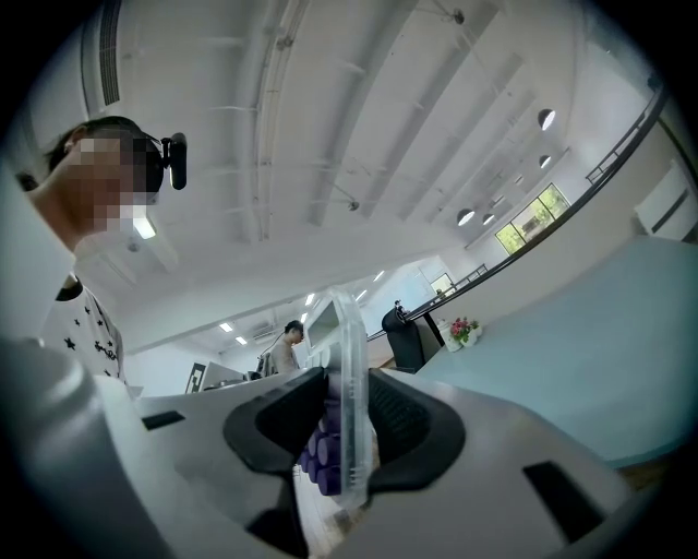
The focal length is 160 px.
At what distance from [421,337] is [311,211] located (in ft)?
9.977

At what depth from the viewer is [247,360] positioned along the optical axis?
5324mm

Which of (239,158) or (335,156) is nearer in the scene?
(239,158)

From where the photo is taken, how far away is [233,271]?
2.365 meters

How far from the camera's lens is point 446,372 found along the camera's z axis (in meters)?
0.610

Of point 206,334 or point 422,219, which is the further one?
point 422,219

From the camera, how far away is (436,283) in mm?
5384

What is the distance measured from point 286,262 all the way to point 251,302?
920 millimetres

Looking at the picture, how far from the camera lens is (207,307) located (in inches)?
78.39

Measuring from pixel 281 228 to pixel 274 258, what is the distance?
0.730m

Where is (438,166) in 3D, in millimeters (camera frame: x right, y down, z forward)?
(2322, -3013, 3387)

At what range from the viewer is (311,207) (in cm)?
307.2

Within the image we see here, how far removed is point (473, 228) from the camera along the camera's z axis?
18.190 ft

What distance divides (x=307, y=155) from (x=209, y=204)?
1.620 meters

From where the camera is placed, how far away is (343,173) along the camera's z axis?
2.580 m

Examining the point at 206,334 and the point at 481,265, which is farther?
the point at 481,265

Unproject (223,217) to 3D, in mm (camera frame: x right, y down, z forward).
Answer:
(-1982, -1035, 2114)

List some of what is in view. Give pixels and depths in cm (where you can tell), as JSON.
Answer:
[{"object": "flower pot", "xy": [462, 332], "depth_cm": 68.2}, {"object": "calculator", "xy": [346, 414]}]
